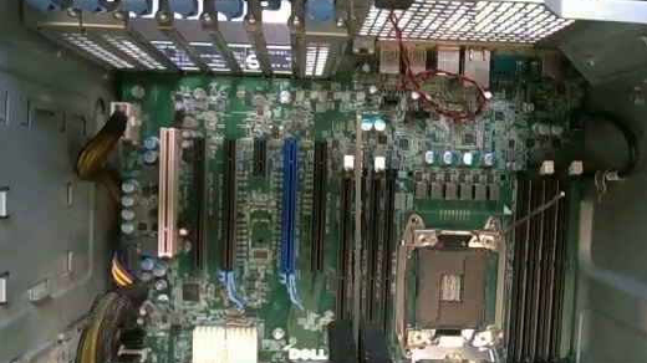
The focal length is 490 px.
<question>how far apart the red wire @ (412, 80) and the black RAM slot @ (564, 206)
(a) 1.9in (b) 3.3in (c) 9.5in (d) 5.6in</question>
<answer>(d) 5.6in</answer>
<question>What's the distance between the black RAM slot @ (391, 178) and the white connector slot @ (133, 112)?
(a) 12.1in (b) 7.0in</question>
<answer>(b) 7.0in</answer>
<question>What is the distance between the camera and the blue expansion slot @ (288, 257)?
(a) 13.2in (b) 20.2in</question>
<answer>(a) 13.2in</answer>
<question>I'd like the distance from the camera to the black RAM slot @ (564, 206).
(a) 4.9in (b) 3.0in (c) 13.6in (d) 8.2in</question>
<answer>(c) 13.6in</answer>
